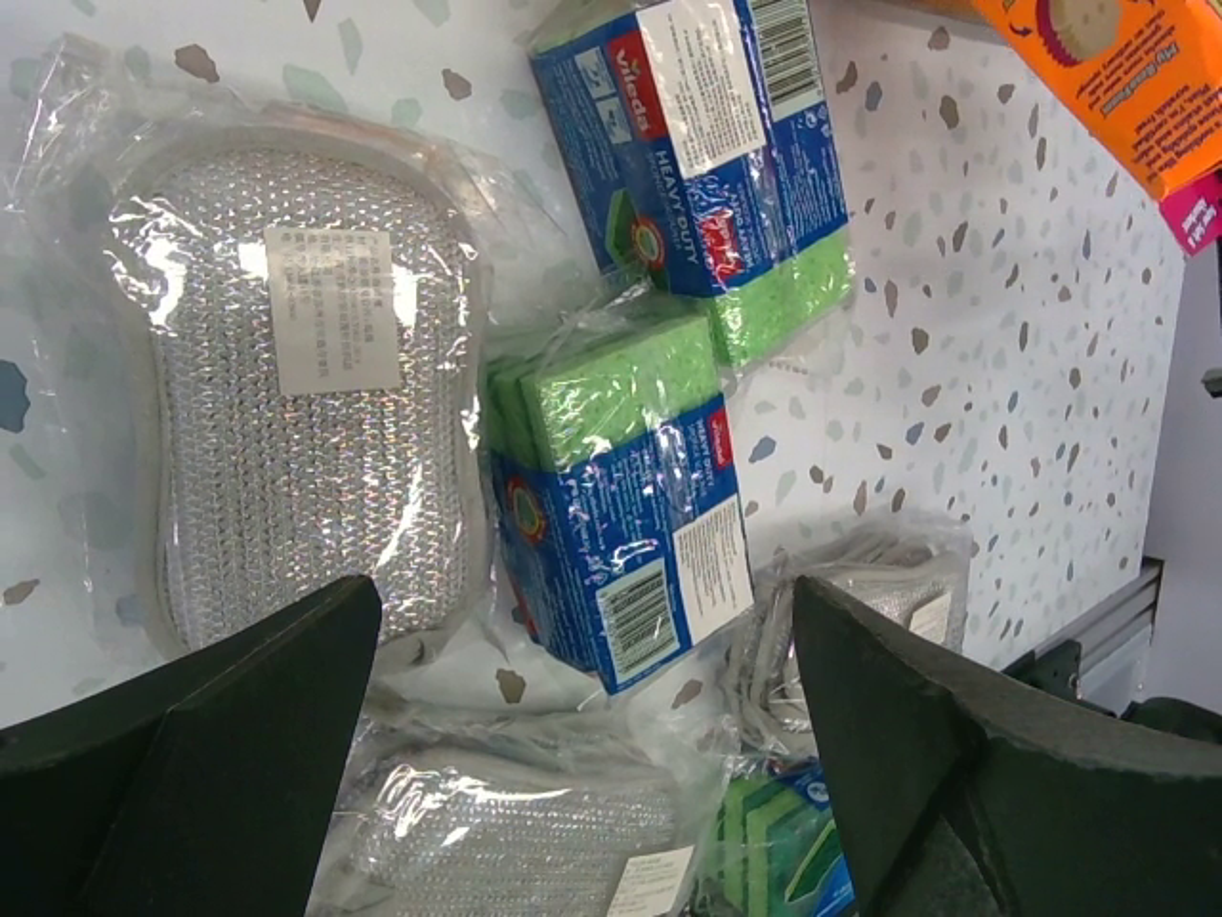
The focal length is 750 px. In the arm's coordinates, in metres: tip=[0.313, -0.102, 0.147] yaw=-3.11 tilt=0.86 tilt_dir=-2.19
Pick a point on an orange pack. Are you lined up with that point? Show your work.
Orange pack: pixel (1135, 65)
Where the gripper would land, going straight down: (430, 504)
Error right in the picture ≈ 0.196 m
Error up in the picture ≈ 0.131 m
Picture right, in the arm's axes = (cos(yaw), sin(yaw)) = (cos(-3.11), sin(-3.11)) = (-1.000, -0.032)
Picture up, in the arm's axes = (-sin(yaw), cos(yaw)) = (0.032, -1.000)
Move = error right × picture right + error up × picture up = 0.196 × (-1.000, -0.032) + 0.131 × (0.032, -1.000) = (-0.192, -0.137) m
Target = tip + move = (0.313, -0.102) + (-0.192, -0.137) = (0.121, -0.239) m
Distance to move = √((-0.192)² + (-0.137)²) = 0.236 m
Lined up (within 0.02 m)? 0.236 ≥ 0.02, so no
